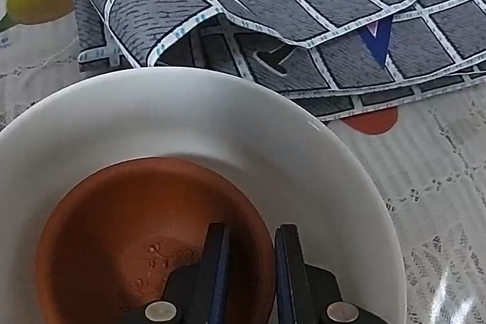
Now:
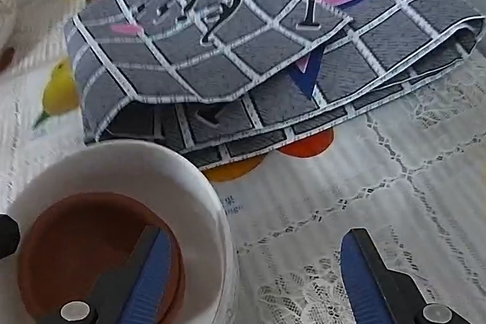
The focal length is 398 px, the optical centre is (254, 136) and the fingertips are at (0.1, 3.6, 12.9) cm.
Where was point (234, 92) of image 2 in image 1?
[310, 39]
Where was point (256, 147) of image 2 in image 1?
[322, 112]
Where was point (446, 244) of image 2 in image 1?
out of view
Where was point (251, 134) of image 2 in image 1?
[323, 95]
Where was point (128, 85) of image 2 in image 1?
out of view
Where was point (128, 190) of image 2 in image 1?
[199, 137]
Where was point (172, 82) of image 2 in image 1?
[237, 6]
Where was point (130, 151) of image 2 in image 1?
[212, 87]
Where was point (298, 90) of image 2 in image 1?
[371, 55]
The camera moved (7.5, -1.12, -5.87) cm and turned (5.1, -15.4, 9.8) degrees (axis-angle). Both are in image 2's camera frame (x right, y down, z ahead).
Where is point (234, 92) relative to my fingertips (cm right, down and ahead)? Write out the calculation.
Same point in image 1: (310, 39)
Lens distortion: small
Without the rotation = (310, 39) rotated by (-5.1, 15.4, -9.8) degrees = (408, 52)
Shift in x = 408 - 234 = 174 px
Pixels from centre = 408 - 254 = 154 px
Depth = (focal length * move right - pixels from centre * move ahead) / shift = (398 * 7.5 - 154 * (-5.87)) / 174 = (2985 - (-903.98)) / 174 = 3888.98 / 174 = 22.4 cm
Right of the camera = (x - centre x) * depth / focal length = (234 - 254) * 22.4 / 398 = -1.1 cm
Down from the camera = (y - centre y) * depth / focal length = (92 - 136) * 22.4 / 398 = -2.5 cm
Offset = (right, down, depth) - fingertips = (-1.1, -2.5, 22.4) - (0.1, 3.6, 12.9) = (-1.2, -6.1, 9.5) cm
Is that point where the fingertips would close? no
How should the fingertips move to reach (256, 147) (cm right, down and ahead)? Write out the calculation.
Same point in image 1: (322, 112)
Lens distortion: small
Without the rotation = (322, 112) rotated by (-5.1, 15.4, -9.8) degrees = (437, 125)
Shift in x = 437 - 256 = 181 px
Pixels from centre = 437 - 254 = 183 px
Depth = (focal length * move right - pixels from centre * move ahead) / shift = (398 * 7.5 - 183 * (-5.87)) / 181 = (2985 - (-1074.21)) / 181 = 4059.21 / 181 = 22.4 cm
Right of the camera = (x - centre x) * depth / focal length = (256 - 254) * 22.4 / 398 = 0.1 cm
Down from the camera = (y - centre y) * depth / focal length = (147 - 136) * 22.4 / 398 = 0.6 cm
Offset = (right, down, depth) - fingertips = (0.1, 0.6, 22.4) - (0.1, 3.6, 12.9) = (0.0, -3.0, 9.5) cm
Is that point where the fingertips would close? no
